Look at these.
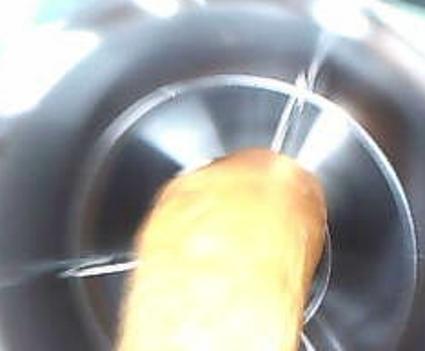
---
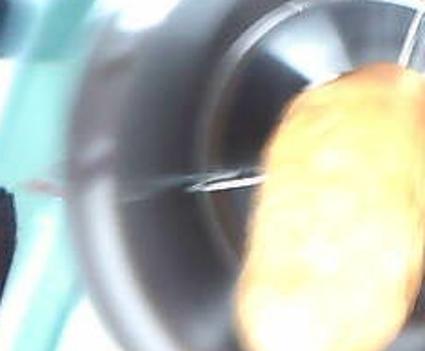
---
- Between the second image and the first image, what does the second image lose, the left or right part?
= right
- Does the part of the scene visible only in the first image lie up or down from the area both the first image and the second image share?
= up
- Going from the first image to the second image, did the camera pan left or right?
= left
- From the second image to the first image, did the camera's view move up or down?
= up
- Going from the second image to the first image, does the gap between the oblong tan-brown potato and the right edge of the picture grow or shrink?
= grow
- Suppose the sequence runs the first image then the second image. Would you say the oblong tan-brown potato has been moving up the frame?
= yes
